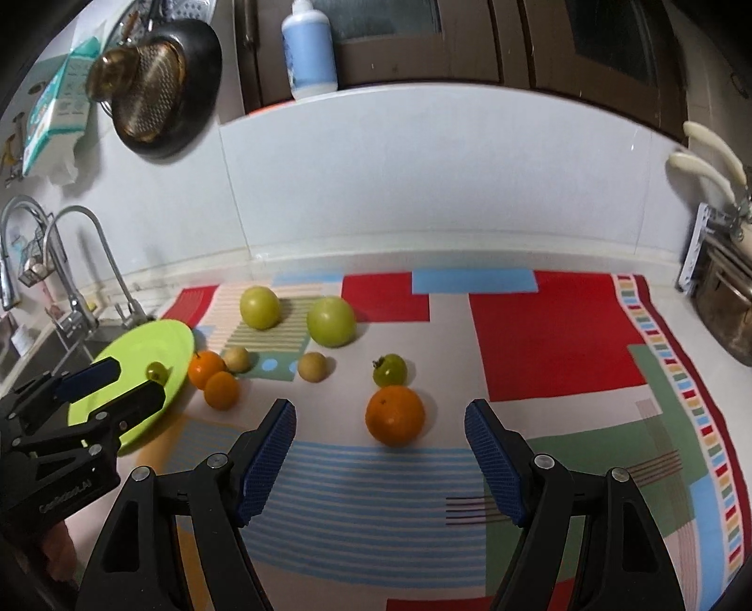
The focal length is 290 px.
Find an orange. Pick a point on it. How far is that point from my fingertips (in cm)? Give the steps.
Where the fingertips would meet: at (382, 403), depth: about 12.9 cm
Orange: at (395, 414), depth: about 17.8 cm
Ahead = object depth - fingertip depth = 17.8 - 12.9 = 4.9 cm
Right of the fingertips: about 0.9 cm
Down from the fingertips: about 2.2 cm
Total distance = sqrt(ahead^2 + right^2 + down^2) = sqrt(4.9^2 + 0.9^2 + 2.2^2) = 5.4 cm
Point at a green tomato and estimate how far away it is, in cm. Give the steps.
Pixel: (330, 319)
Edges: (326, 296), (336, 347)
Apparent span = sqrt((336 - 326)^2 + (347 - 296)^2) = 52 px
Real span: about 4.8 cm
Distance from the camera = focal length * real span / apparent span = 290 * 4.8 / 52 = 26.8 cm
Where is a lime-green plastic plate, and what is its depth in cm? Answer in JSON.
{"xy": [165, 342], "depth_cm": 29.9}
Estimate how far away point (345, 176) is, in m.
0.31
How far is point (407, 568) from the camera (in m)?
0.12
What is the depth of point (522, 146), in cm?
26.0
